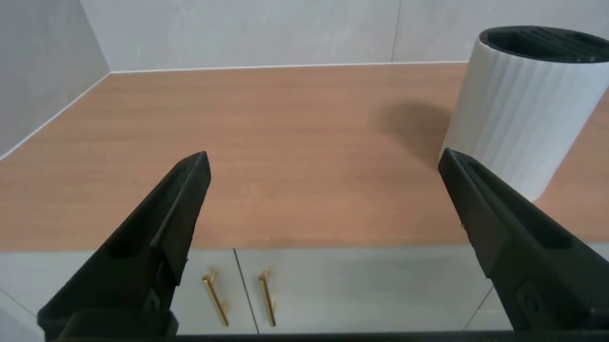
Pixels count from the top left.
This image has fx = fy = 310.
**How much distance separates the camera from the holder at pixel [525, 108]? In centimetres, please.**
34.1

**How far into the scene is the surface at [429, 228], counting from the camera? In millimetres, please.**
394

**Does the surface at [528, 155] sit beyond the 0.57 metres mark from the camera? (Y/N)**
N

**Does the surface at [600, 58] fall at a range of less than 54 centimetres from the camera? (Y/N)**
Y

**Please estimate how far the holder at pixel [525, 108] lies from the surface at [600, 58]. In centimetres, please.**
7.7

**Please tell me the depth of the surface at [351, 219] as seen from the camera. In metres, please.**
0.408

